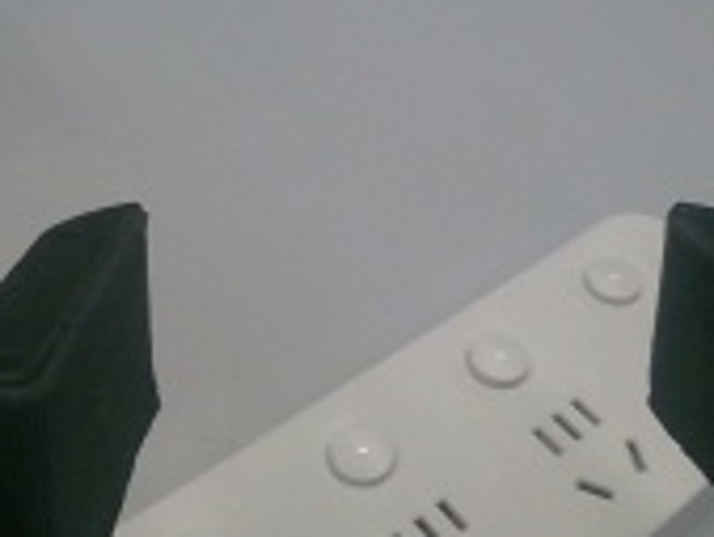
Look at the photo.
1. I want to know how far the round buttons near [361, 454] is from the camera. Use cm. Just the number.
20.2
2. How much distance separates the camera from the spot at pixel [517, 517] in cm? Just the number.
19.7
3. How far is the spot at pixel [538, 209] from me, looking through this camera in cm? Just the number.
30.9
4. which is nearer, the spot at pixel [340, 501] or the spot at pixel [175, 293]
spot at pixel [340, 501]
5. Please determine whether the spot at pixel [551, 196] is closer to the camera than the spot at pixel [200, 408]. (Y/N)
N.
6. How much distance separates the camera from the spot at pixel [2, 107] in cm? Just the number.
31.9
